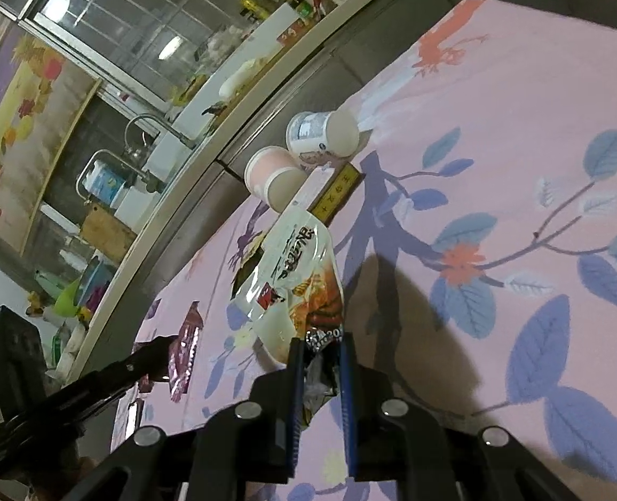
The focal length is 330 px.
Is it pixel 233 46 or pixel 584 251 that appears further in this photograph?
pixel 233 46

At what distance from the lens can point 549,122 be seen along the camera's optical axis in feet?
0.51

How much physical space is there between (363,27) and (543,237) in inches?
29.43

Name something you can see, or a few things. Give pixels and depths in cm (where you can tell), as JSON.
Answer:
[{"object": "white snack pouch", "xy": [289, 276]}, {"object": "barred window", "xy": [148, 8]}, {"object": "sink tap", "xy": [165, 127], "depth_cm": 106.3}]

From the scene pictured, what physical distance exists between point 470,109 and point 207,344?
1.253 feet

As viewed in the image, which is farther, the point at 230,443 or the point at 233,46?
the point at 233,46

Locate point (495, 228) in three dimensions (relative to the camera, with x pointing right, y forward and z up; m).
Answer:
(0.103, 0.160, 0.013)

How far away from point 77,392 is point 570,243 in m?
0.28

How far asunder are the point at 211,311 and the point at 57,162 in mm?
1362

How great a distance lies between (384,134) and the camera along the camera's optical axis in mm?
314

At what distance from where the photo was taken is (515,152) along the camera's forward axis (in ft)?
0.56

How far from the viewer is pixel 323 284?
133 mm

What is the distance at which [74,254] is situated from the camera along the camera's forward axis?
1341mm

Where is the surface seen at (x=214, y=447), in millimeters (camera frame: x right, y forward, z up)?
(-21, 59, -42)

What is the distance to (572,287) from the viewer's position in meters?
0.11

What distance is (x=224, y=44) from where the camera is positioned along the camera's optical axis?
3.453 feet

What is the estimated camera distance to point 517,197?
15.6 cm

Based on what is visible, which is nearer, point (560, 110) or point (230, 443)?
point (230, 443)
